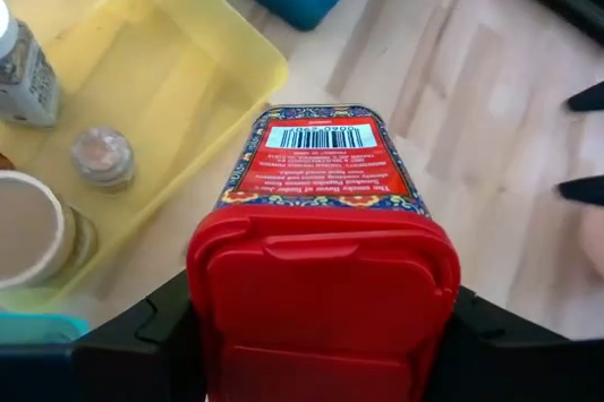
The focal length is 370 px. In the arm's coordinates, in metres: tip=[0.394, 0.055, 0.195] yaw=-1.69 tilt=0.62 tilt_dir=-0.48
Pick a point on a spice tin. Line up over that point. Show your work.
Spice tin: pixel (323, 187)
Where the gripper would land: (297, 265)
Gap right in the picture: about -0.009 m (as if seen from straight overhead; perspective puts the point's pixel right of the landing spot)
Gap up in the picture: about 0.012 m
Picture right, in the arm's axes = (cos(yaw), sin(yaw)) = (cos(-1.69), sin(-1.69)) = (-0.119, -0.993)
Picture up, in the arm's axes = (-sin(yaw), cos(yaw)) = (0.993, -0.119)
Move = gap right * picture right + gap up * picture up = -0.009 * (-0.119, -0.993) + 0.012 * (0.993, -0.119) = (0.013, 0.008) m
Goal = tip + move = (0.394, 0.055) + (0.013, 0.008) = (0.407, 0.063) m
Length of the move = sqrt(0.013^2 + 0.008^2) = 0.015 m
Lined up before the move (within 0.02 m)? 0.015 < 0.02, so yes
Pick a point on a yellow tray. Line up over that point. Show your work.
Yellow tray: pixel (187, 74)
Where the gripper would land: (297, 265)
Gap right in the picture: about -0.032 m
Gap up in the picture: about 0.183 m
Picture right, in the arm's axes = (cos(yaw), sin(yaw)) = (cos(-1.69), sin(-1.69)) = (-0.119, -0.993)
Picture up, in the arm's axes = (-sin(yaw), cos(yaw)) = (0.993, -0.119)
Move = gap right * picture right + gap up * picture up = -0.032 * (-0.119, -0.993) + 0.183 * (0.993, -0.119) = (0.186, 0.010) m
Goal = tip + move = (0.394, 0.055) + (0.186, 0.010) = (0.580, 0.065) m
Length of the move = sqrt(0.186^2 + 0.010^2) = 0.186 m
Lined up before the move (within 0.02 m)? 0.186 >= 0.02, so no
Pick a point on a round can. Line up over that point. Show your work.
Round can: pixel (1, 233)
Where the gripper would land: (297, 265)
Gap right in the picture: about -0.119 m
Gap up in the picture: about 0.019 m
Picture right, in the arm's axes = (cos(yaw), sin(yaw)) = (cos(-1.69), sin(-1.69)) = (-0.119, -0.993)
Picture up, in the arm's axes = (-sin(yaw), cos(yaw)) = (0.993, -0.119)
Move = gap right * picture right + gap up * picture up = -0.119 * (-0.119, -0.993) + 0.019 * (0.993, -0.119) = (0.033, 0.116) m
Goal = tip + move = (0.394, 0.055) + (0.033, 0.116) = (0.427, 0.171) m
Length of the move = sqrt(0.033^2 + 0.116^2) = 0.121 m
Lined up before the move (within 0.02 m)? 0.121 >= 0.02, so no
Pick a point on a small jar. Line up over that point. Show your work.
Small jar: pixel (103, 159)
Where the gripper would land: (297, 265)
Gap right in the picture: about -0.086 m
Gap up in the picture: about 0.077 m
Picture right, in the arm's axes = (cos(yaw), sin(yaw)) = (cos(-1.69), sin(-1.69)) = (-0.119, -0.993)
Picture up, in the arm's axes = (-sin(yaw), cos(yaw)) = (0.993, -0.119)
Move = gap right * picture right + gap up * picture up = -0.086 * (-0.119, -0.993) + 0.077 * (0.993, -0.119) = (0.087, 0.076) m
Goal = tip + move = (0.394, 0.055) + (0.087, 0.076) = (0.481, 0.131) m
Length of the move = sqrt(0.087^2 + 0.076^2) = 0.116 m
Lined up before the move (within 0.02 m)? 0.116 >= 0.02, so no
